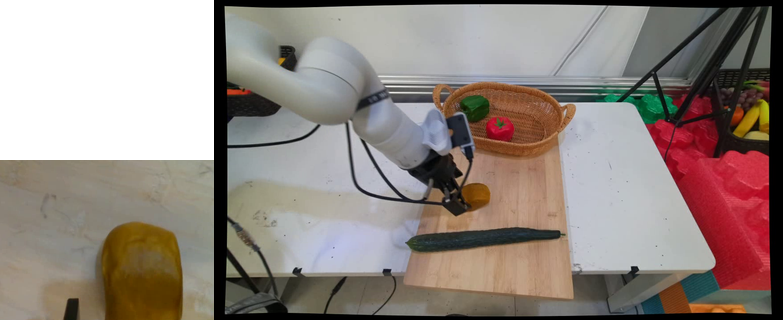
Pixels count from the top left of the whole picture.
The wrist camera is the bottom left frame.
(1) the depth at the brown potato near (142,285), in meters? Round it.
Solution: 0.21 meters
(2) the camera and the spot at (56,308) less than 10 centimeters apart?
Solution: Nope
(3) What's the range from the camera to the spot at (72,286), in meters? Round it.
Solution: 0.26 meters
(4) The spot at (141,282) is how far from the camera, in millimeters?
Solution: 206 millimeters
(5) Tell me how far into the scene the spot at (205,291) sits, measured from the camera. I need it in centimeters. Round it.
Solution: 26 centimeters
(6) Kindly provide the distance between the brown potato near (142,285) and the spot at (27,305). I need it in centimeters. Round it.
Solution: 11 centimeters
